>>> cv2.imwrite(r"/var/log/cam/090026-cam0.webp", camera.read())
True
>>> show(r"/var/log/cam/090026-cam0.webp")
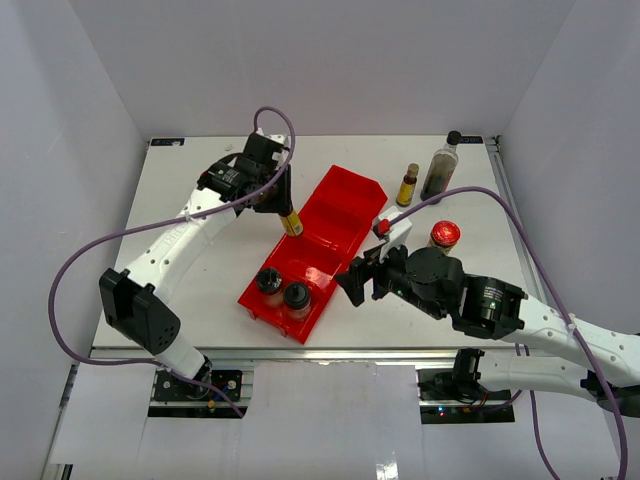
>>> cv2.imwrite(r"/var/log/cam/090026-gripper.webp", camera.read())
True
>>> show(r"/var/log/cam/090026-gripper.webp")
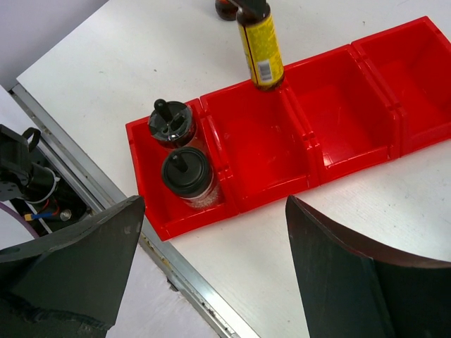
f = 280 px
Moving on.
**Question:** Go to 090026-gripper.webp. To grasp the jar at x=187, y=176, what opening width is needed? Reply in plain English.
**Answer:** About 5.7 cm across.

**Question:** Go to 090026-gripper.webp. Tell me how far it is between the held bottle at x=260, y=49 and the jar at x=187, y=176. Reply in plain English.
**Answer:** About 16.9 cm, straight-line.

